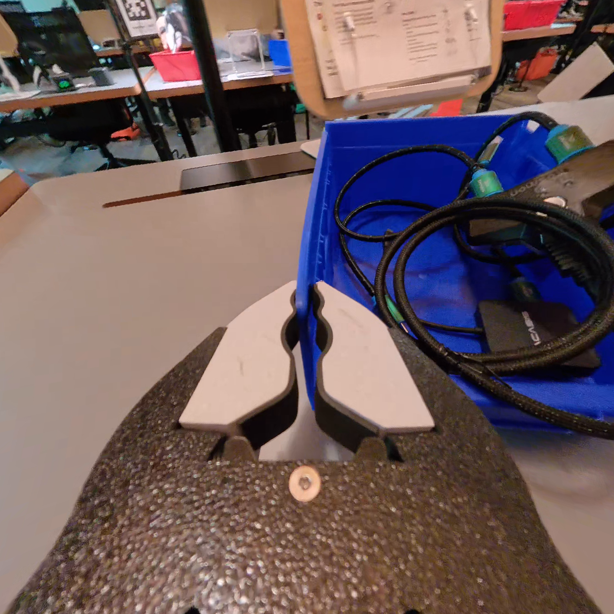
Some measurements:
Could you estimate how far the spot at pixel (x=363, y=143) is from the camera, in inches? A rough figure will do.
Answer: Roughly 12 inches.
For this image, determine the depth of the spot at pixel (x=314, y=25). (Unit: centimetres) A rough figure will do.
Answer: I'd say 32 centimetres.
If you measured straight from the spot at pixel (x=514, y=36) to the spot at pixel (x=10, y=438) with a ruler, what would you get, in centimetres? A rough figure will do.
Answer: My estimate is 246 centimetres.
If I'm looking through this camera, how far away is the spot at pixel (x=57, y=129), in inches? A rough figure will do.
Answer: 51 inches, roughly.
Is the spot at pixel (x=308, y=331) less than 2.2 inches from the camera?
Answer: No
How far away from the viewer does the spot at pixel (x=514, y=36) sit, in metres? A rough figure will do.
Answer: 1.44 metres, roughly.
